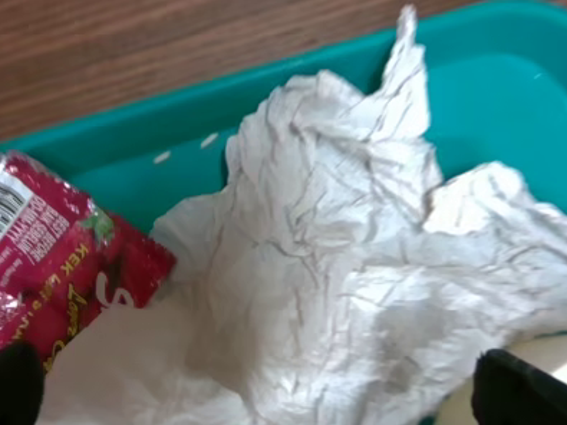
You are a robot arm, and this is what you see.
Depth estimate for the red wrapper, please. Give it in m. Format: JSON
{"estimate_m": 0.142}

The red wrapper: left or right of the hand? Format: JSON
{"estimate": "left"}

